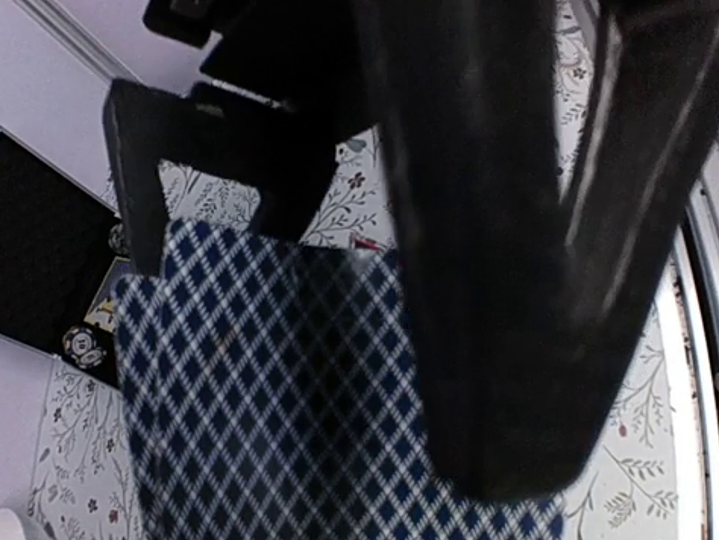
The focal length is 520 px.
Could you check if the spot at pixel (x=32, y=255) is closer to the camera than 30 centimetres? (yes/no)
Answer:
No.
